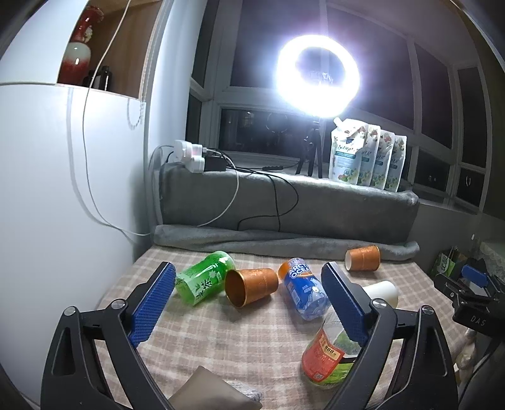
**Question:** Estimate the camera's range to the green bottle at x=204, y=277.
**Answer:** I'd estimate 12 in.

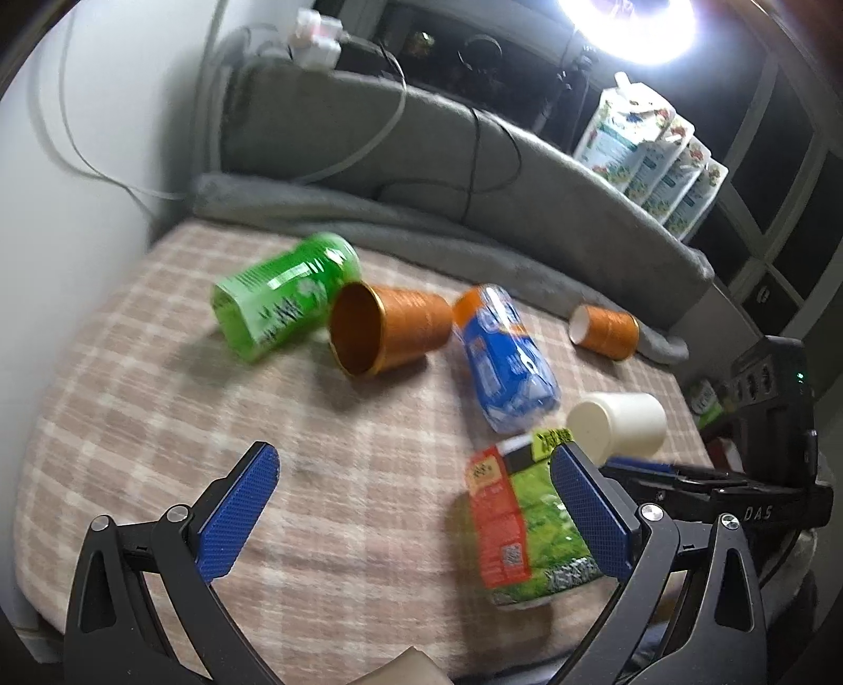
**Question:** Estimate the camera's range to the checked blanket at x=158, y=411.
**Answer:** I'd estimate 6 in.

